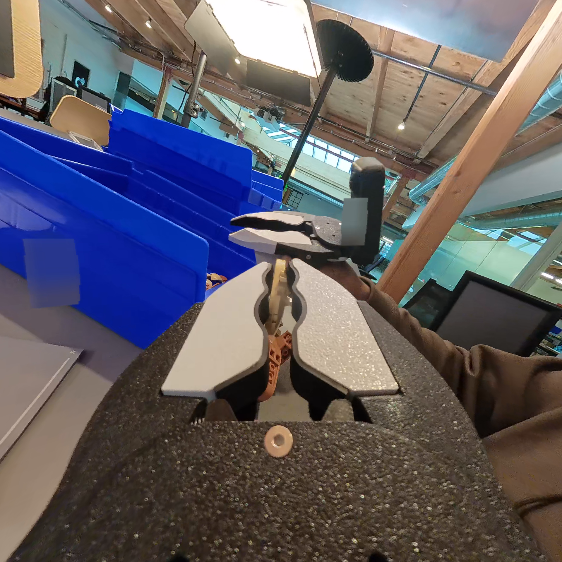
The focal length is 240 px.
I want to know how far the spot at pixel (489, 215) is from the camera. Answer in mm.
That's 4162 millimeters.

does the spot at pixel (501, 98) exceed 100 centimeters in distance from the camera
yes

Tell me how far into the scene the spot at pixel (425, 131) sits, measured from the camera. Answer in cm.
457.5 centimeters or so.

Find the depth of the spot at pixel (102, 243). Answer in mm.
I'd say 199 millimeters.

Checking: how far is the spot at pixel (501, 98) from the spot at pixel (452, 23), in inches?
They're about 23.5 inches apart.

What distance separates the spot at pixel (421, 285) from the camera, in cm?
It's about 423.2 centimeters away.

